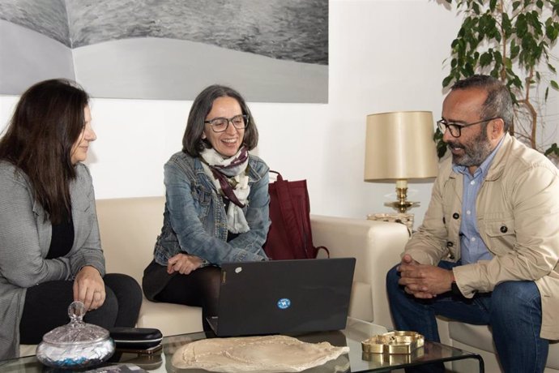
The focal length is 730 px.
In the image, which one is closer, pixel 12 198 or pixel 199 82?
pixel 12 198

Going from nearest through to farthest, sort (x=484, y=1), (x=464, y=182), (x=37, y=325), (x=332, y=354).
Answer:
(x=332, y=354), (x=37, y=325), (x=464, y=182), (x=484, y=1)

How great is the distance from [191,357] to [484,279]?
1042 mm

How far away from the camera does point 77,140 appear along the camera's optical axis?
92.4 inches

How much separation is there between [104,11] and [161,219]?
0.92 metres

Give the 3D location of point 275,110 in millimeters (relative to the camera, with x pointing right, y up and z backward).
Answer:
(-18, 374, -3594)

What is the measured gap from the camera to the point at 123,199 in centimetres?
304

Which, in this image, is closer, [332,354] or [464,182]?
[332,354]

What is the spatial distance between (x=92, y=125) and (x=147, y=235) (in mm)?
568

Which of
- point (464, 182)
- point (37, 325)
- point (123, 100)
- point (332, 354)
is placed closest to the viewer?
point (332, 354)

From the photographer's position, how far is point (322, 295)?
201 centimetres

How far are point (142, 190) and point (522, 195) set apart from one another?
5.55 feet

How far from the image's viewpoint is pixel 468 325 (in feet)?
8.35

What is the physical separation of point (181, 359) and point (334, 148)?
218 centimetres

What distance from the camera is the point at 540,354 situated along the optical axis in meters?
2.24

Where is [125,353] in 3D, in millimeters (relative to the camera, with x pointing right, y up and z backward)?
(-398, -430, -1881)

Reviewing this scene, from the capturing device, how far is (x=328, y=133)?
381 cm

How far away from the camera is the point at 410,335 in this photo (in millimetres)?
1960

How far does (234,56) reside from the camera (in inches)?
135

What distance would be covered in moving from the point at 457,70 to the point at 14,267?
239cm

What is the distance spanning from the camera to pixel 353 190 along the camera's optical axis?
3.93m

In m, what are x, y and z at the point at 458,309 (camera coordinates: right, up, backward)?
(0.61, -0.42, -2.50)
